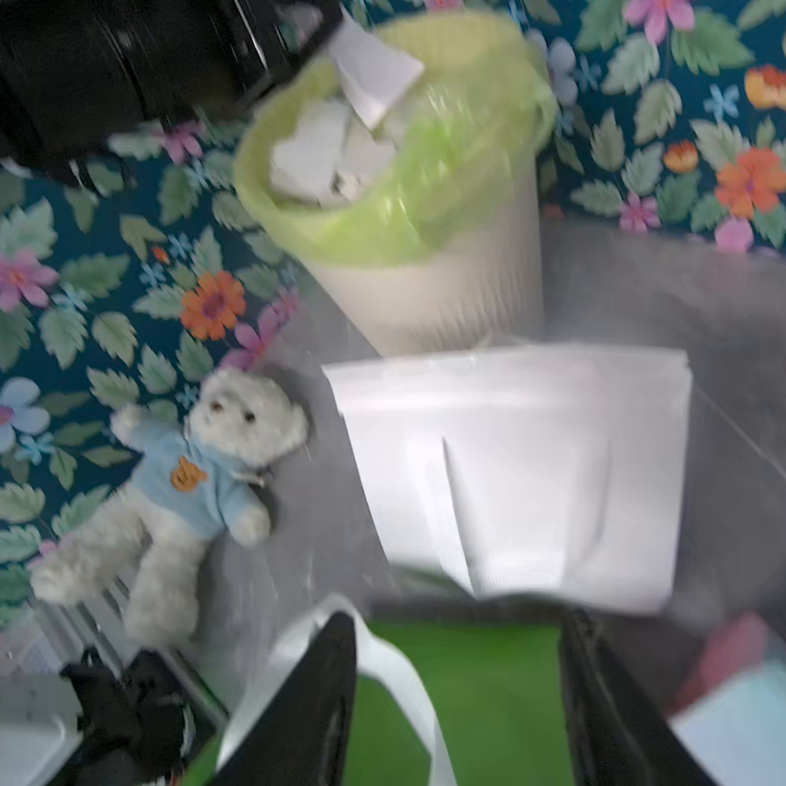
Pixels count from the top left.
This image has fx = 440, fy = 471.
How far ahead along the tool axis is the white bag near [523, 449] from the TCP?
6.9 in
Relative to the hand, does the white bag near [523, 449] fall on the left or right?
right
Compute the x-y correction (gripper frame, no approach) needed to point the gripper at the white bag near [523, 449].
1.9 in right and 3.0 in down
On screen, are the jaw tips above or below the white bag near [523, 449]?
below
